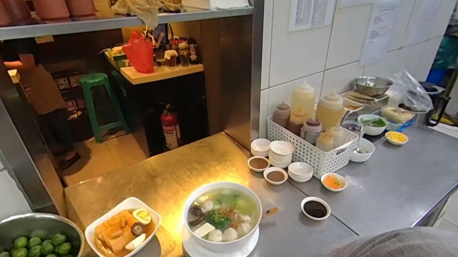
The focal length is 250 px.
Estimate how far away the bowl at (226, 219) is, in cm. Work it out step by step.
Edges: (183, 216), (261, 216)
True span ≈ 19.7 cm
Span in pixels = 261 - 183 = 78 px
Depth = focal length × true span / span in pixels = 250 × 19.7 / 78 = 63.1 cm
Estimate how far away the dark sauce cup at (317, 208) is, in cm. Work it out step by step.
Edges: (300, 208), (330, 208)
True span ≈ 8.2 cm
Span in pixels = 330 - 300 = 30 px
Depth = focal length × true span / span in pixels = 250 × 8.2 / 30 = 68.3 cm
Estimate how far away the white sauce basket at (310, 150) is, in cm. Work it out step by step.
Edges: (266, 128), (358, 143)
True span ≈ 32.9 cm
Span in pixels = √((358 - 266)² + (143 - 128)²) = 93 px
Depth = focal length × true span / span in pixels = 250 × 32.9 / 93 = 88.4 cm
